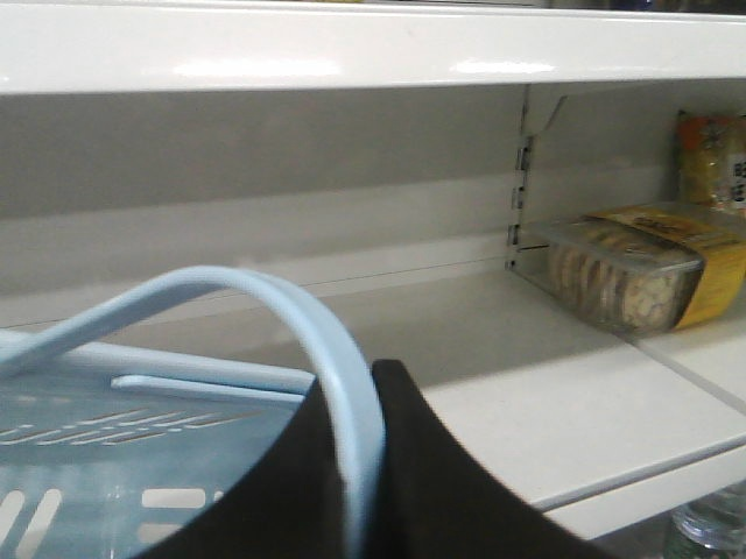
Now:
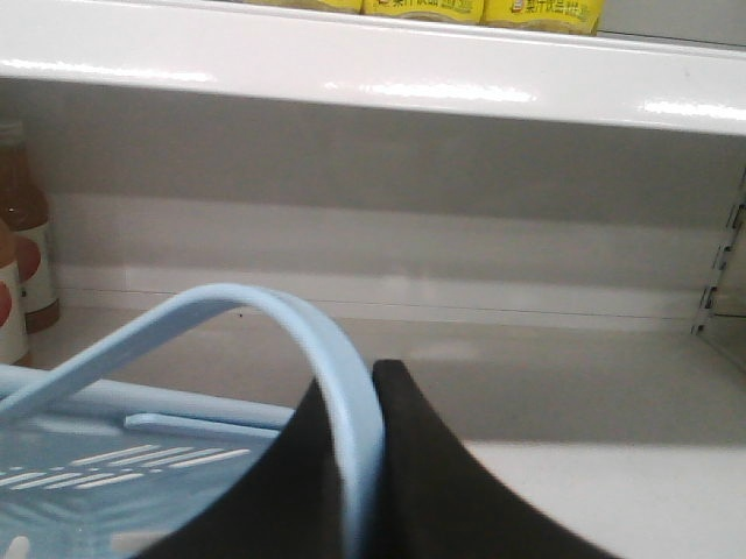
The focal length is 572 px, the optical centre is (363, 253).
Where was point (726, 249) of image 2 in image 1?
[520, 189]
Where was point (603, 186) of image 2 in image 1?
[407, 148]
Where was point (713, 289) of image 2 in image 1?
[516, 226]
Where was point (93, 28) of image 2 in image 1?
out of view
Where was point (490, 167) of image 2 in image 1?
[299, 143]
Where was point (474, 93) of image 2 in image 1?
[218, 71]
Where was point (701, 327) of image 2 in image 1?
[513, 262]
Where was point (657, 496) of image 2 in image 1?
[489, 420]
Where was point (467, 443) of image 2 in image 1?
hidden
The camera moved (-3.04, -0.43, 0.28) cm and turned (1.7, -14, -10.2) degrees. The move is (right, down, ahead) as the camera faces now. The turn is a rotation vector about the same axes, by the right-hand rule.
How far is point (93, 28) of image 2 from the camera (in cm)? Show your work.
Match in image 1: out of view, so can't triangulate
Estimated depth ≈ 18.5 cm
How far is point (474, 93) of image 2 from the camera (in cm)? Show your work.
Match in image 1: (218, 71)
Lens distortion: small
With the camera's turn undone = (218, 71) rotated by (-1.7, 14, 10.2) degrees = (392, 84)
Shift in x = 392 − 474 = -82 px
Pixels from centre = 392 − 363 = 29 px
Depth = (focal length × move right − pixels from centre × move ahead) / shift = (572 × (-3.04) − 29 × 0.28) / (-82) = (-1738.88 − 8.12) / (-82) = -1747 / (-82) = 21.3 cm
